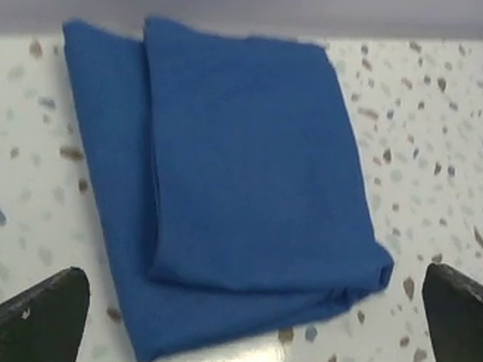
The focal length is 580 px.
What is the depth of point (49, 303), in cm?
12.2
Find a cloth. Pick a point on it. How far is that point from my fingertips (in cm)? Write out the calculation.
Where the fingertips would meet: pixel (256, 271), depth ≈ 14.8 cm
Cloth: pixel (208, 264), depth ≈ 45.9 cm
Ahead = object depth − fingertip depth = 45.9 − 14.8 = 31.1 cm
Right of the fingertips ≈ -5.5 cm
Down from the fingertips ≈ 4.5 cm
Total distance = √(ahead² + right² + down²) = √(31.1² + (-5.5)² + 4.5²) = 31.9 cm
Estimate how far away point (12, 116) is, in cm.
50.5
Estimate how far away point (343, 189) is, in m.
0.56
